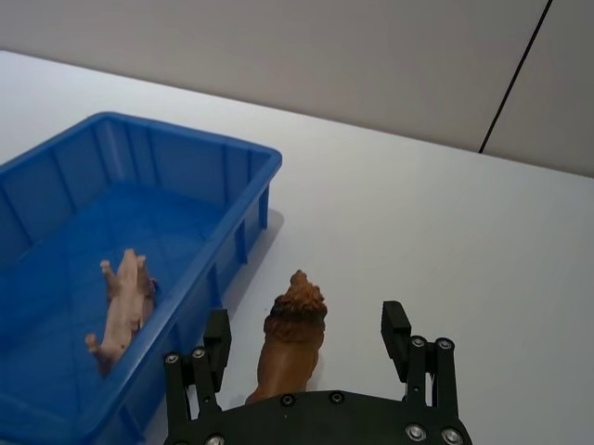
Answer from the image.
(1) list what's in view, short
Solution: blue bin, two toy animal figures, white table, black gripper
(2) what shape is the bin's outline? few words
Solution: roughly rectangular
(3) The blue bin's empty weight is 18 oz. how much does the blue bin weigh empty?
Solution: 18 oz
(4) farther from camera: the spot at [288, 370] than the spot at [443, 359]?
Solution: yes
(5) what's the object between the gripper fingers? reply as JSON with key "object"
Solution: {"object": "brown toy animal figure"}
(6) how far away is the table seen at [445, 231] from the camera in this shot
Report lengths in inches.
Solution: about 14.3 inches
